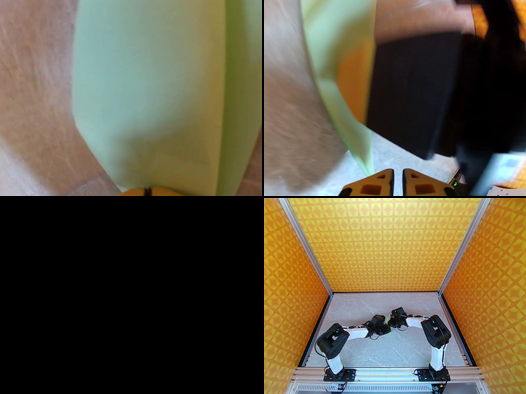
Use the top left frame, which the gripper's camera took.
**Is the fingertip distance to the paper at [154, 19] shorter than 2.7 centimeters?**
no

